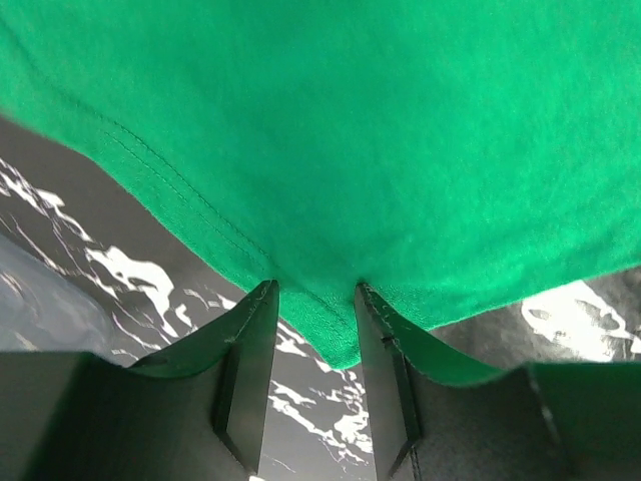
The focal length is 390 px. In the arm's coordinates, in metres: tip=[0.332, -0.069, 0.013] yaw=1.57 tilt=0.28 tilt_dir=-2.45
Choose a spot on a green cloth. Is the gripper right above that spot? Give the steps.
Green cloth: at (439, 152)
Where the gripper would land: (319, 285)
Error right in the image ≈ 0.035 m
Error up in the image ≈ 0.058 m
Image right, in the arm's axes = (cos(yaw), sin(yaw)) = (cos(1.57), sin(1.57)) = (0.001, 1.000)
Image up, in the arm's axes = (-sin(yaw), cos(yaw)) = (-1.000, 0.001)
Move = error right · image right + error up · image up = 0.035 · (0.001, 1.000) + 0.058 · (-1.000, 0.001) = (-0.058, 0.035) m
Goal = tip + move = (0.332, -0.069) + (-0.058, 0.035) = (0.274, -0.034) m
Distance to move = √((-0.058)² + 0.035²) = 0.068 m
Lined up (within 0.02 m)? 0.068 ≥ 0.02, so no
